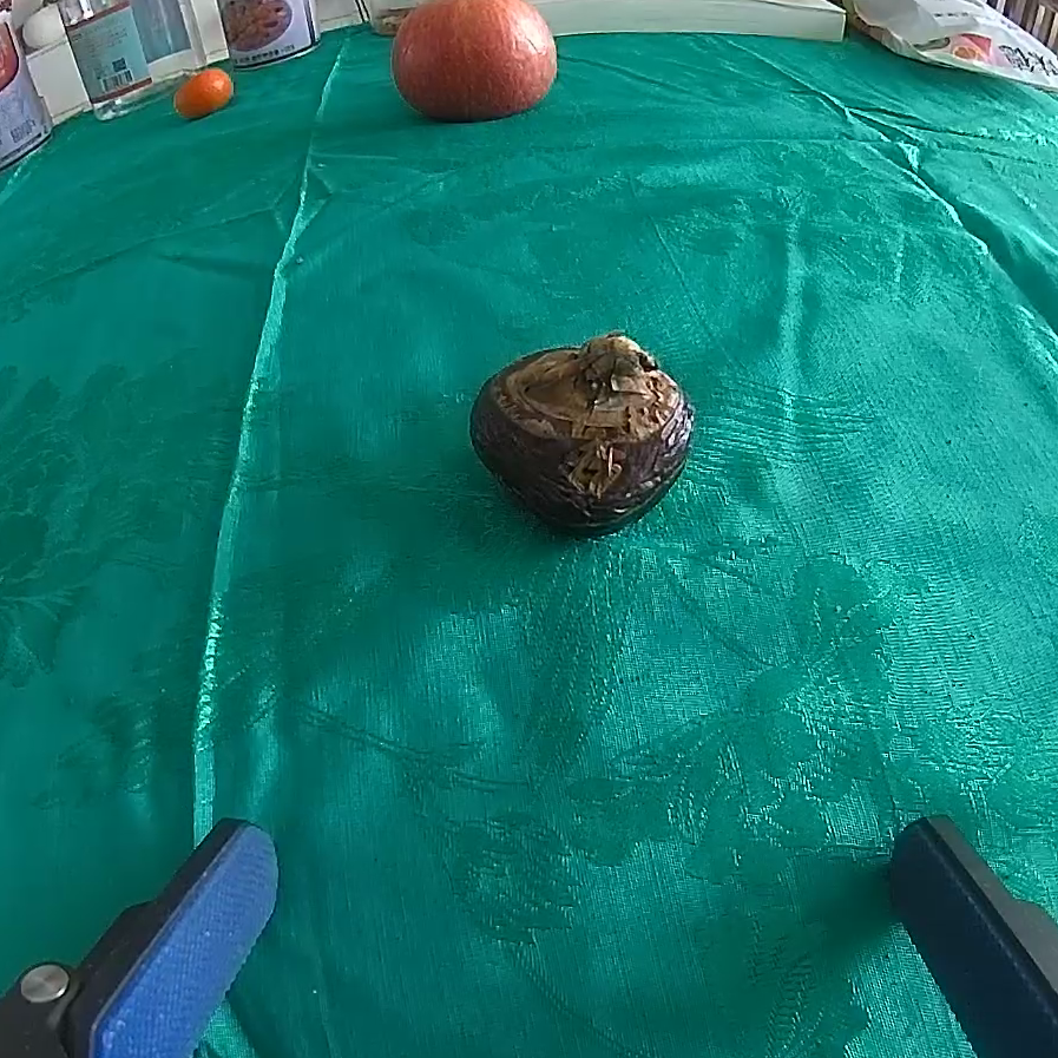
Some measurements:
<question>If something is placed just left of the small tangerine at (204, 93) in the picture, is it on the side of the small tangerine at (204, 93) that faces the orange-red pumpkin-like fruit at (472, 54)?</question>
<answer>no</answer>
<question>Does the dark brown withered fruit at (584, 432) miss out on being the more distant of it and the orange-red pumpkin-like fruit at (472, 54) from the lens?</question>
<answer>yes</answer>
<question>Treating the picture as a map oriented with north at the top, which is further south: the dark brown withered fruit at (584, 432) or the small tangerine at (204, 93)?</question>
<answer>the dark brown withered fruit</answer>
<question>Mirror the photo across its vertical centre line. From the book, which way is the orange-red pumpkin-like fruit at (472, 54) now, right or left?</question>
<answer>right</answer>
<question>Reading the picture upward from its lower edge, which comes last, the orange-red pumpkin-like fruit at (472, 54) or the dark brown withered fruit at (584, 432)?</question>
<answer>the orange-red pumpkin-like fruit</answer>
